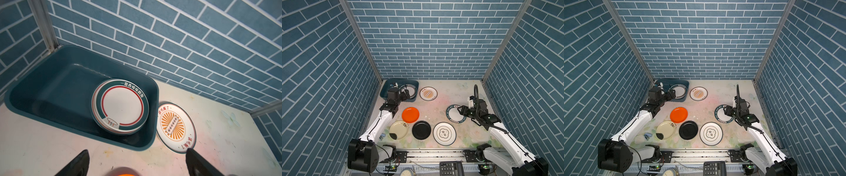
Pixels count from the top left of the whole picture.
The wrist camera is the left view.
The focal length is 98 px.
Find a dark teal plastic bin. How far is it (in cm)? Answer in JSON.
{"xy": [53, 91], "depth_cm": 30.7}
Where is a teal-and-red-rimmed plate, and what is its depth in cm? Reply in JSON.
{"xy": [122, 107], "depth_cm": 33.1}
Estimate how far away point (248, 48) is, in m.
0.37
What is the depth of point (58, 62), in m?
0.32
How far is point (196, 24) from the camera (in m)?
0.33
